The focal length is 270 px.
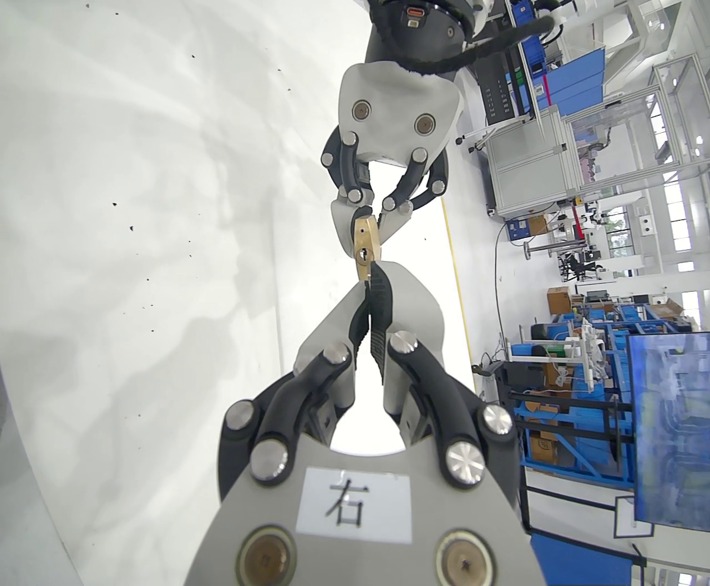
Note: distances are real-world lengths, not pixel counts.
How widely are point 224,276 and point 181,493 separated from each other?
17.5 cm

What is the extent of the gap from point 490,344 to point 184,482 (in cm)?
288.6

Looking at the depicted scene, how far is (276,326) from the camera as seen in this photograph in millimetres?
258

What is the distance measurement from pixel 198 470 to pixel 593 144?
368.5cm

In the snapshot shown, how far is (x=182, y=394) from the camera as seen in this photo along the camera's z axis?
19.7cm

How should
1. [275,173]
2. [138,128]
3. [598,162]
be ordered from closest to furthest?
1. [138,128]
2. [275,173]
3. [598,162]

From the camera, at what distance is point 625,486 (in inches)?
80.01

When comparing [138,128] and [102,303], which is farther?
[138,128]

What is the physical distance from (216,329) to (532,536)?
4.13m

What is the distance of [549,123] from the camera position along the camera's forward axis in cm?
259.9

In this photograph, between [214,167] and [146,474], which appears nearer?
[146,474]

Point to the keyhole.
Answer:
(363, 256)

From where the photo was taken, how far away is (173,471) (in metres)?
0.18

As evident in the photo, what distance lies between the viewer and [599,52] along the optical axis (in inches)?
188.35

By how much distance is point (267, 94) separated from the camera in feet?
0.92

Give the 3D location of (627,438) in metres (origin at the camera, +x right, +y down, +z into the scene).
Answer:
(1.960, 1.176, 1.773)

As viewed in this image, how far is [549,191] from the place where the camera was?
270.5 cm

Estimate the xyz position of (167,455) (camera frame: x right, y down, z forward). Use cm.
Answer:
(-14.7, 13.3, 18.4)
